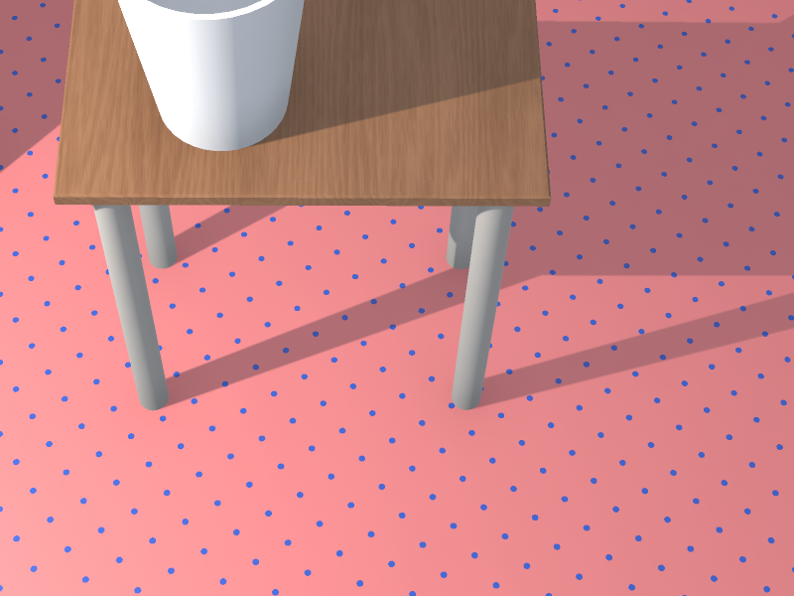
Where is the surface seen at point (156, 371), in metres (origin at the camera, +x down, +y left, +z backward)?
(0.038, 0.127, -0.843)

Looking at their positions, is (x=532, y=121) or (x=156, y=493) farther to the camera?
(x=156, y=493)

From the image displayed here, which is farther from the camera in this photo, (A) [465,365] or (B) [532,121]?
(A) [465,365]

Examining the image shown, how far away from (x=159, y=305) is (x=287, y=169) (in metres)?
0.237

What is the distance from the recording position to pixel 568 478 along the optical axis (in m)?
0.866

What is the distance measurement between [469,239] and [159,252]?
17.6 cm

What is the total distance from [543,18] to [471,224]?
0.201m

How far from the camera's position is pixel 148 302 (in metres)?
0.789

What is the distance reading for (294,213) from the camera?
94.6 centimetres

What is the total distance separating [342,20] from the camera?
74.3 cm

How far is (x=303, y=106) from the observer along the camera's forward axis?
0.717 m

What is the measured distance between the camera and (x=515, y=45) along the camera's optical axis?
739 mm

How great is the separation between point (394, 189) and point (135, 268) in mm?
139

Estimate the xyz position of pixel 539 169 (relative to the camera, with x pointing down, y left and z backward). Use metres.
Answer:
(-0.057, -0.063, -0.704)

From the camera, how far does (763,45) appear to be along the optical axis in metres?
1.022

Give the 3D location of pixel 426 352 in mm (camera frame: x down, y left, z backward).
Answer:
(30, -16, -902)

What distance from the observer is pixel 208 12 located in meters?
0.710

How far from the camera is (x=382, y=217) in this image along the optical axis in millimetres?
947

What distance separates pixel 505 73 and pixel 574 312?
224mm

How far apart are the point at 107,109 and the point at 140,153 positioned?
0.094ft

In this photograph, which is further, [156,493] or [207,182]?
[156,493]
